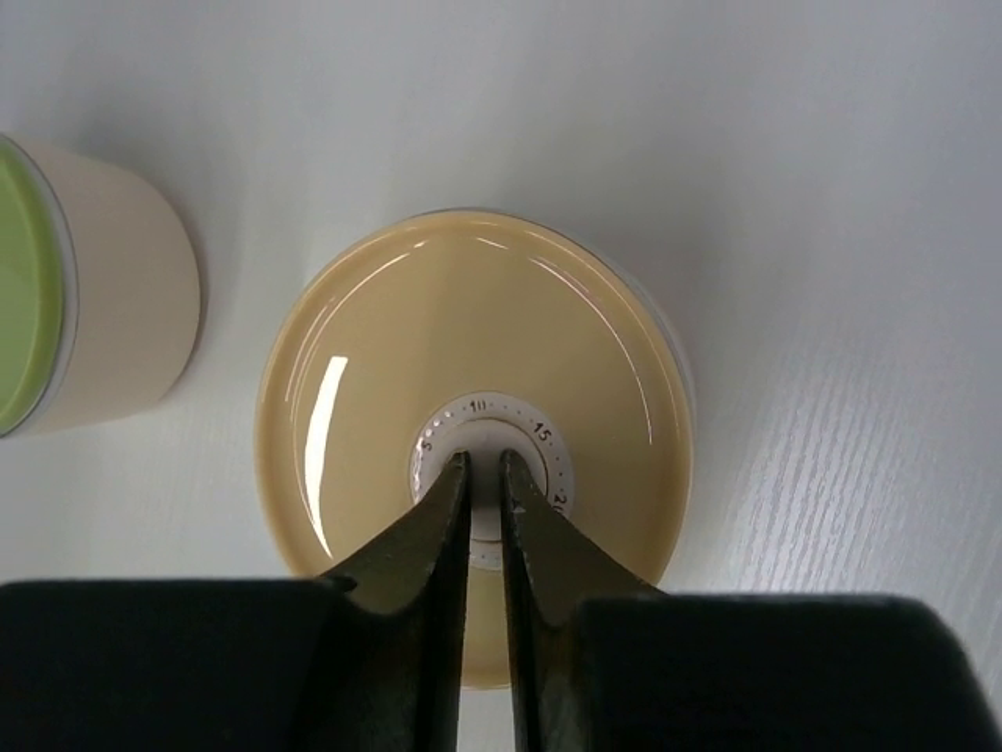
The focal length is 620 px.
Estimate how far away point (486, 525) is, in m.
0.15
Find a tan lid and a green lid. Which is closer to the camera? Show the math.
Tan lid: at (454, 304), depth ≈ 14.6 cm
Green lid: at (28, 246), depth ≈ 19.6 cm
Compare the depths: 14.6 < 19.6
Closer to the camera: tan lid
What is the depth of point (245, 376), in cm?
25.8
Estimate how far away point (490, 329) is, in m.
0.14
